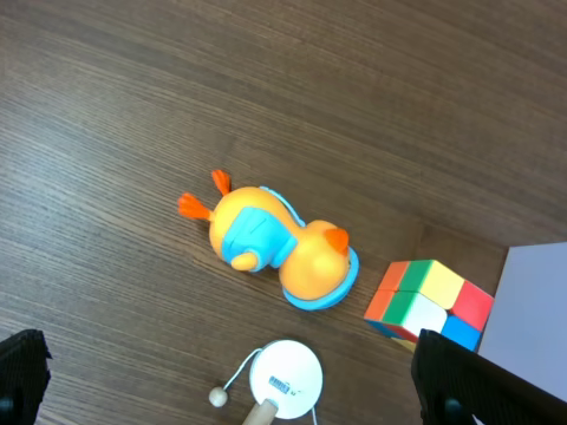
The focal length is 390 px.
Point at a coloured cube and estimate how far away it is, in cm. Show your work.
Location: (471, 308)
Edge pixels: (458, 296), (488, 315)
Size in pixels = sqrt((488 - 458)^2 + (315 - 296)^2) = 36 px
Real size ≈ 2.3 cm
Distance from the camera = focal length * real size / size in pixels = 390 * 2.3 / 36 = 24.9 cm
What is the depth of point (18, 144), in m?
0.267
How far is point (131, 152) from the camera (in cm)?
27.7
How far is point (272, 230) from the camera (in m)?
0.229
